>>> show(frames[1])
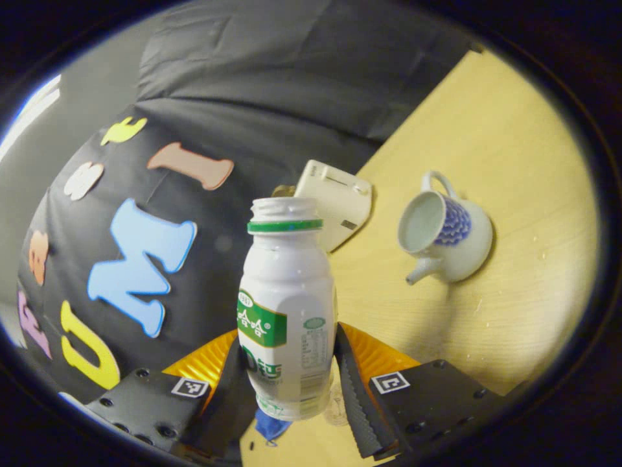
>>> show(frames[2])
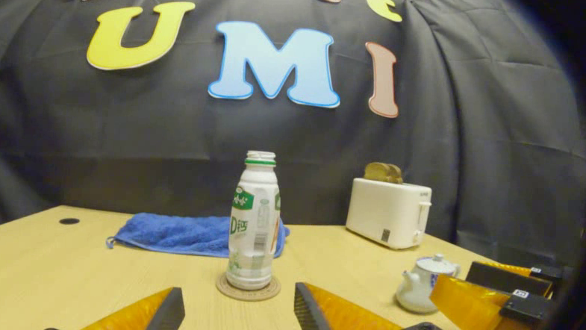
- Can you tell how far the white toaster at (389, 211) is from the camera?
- Around 558 mm.
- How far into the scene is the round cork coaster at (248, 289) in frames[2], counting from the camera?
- Around 291 mm.
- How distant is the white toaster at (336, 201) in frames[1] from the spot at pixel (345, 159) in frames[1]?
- Around 413 mm.
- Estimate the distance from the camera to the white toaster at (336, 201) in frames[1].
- Around 416 mm.
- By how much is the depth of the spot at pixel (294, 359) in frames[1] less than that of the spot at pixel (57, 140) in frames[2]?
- 375 mm.
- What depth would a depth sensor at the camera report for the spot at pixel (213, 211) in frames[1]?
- Around 556 mm.
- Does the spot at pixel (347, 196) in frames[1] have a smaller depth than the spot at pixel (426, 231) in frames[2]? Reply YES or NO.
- YES.
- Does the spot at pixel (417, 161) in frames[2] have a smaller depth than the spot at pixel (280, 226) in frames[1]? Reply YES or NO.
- NO.
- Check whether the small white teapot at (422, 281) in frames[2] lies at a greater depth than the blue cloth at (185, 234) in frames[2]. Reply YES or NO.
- NO.
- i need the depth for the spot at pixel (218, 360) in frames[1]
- Around 82 mm.
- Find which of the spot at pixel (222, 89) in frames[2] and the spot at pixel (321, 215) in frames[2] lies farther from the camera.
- The spot at pixel (321, 215) in frames[2].
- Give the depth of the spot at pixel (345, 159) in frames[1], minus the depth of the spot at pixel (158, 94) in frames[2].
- 185 mm.
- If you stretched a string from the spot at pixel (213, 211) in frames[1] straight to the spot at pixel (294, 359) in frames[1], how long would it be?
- Around 560 mm.
